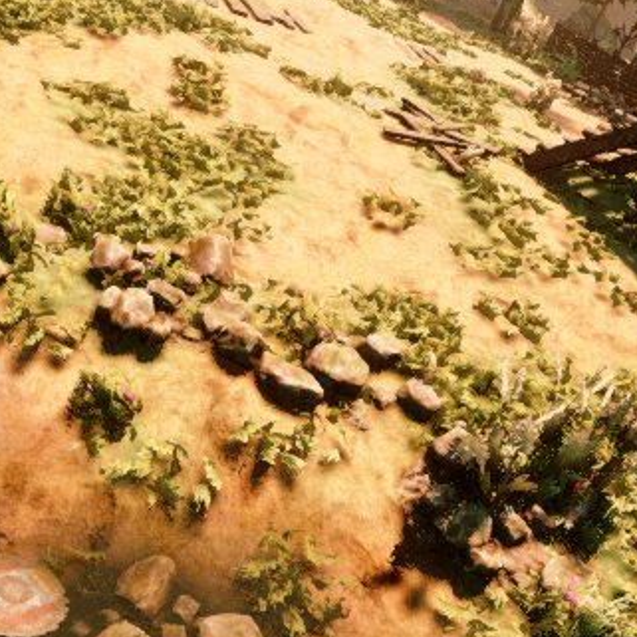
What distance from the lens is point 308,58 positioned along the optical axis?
12612mm

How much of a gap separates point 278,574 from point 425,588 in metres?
1.16

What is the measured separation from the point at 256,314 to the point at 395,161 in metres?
4.32

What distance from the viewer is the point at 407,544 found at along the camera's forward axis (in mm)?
5206

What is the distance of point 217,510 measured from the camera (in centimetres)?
486

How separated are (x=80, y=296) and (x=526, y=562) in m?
4.35

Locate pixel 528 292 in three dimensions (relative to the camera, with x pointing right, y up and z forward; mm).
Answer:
(2361, 220, 8053)

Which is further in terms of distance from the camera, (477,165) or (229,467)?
(477,165)

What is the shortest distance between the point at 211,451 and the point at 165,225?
2.62 meters

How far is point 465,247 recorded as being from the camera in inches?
330

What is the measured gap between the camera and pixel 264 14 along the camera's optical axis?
13731mm

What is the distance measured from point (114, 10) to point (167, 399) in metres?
7.58

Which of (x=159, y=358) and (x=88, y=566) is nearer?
(x=88, y=566)

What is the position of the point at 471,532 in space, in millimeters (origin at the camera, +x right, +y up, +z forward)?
(1178, -1694, 5020)

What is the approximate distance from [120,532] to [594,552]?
12.6ft

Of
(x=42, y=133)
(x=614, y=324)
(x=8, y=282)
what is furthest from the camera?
(x=614, y=324)

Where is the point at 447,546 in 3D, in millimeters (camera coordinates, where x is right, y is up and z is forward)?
(1029, -1859, 5137)

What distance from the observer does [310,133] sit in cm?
942

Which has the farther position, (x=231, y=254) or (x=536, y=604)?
(x=231, y=254)

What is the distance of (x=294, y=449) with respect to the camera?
5.40 m

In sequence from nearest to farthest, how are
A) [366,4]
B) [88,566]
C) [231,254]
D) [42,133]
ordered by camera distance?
[88,566]
[231,254]
[42,133]
[366,4]

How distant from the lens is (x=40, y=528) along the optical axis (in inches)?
166

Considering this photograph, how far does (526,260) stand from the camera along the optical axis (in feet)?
27.7
